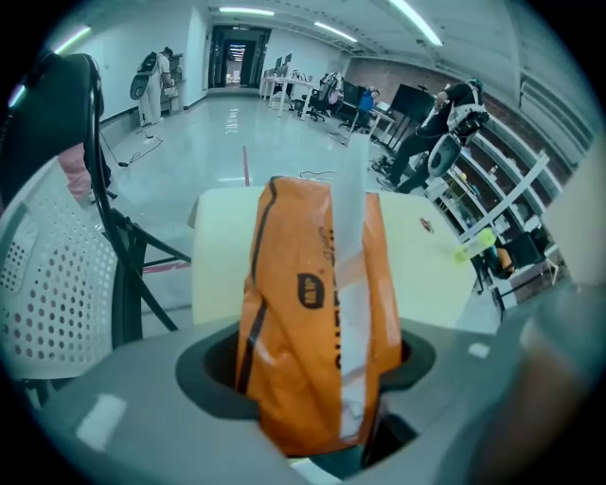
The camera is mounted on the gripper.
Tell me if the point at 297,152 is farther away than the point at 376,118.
No.

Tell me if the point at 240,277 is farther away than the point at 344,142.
No.

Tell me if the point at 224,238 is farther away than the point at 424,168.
No.

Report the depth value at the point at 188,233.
63.4 centimetres.

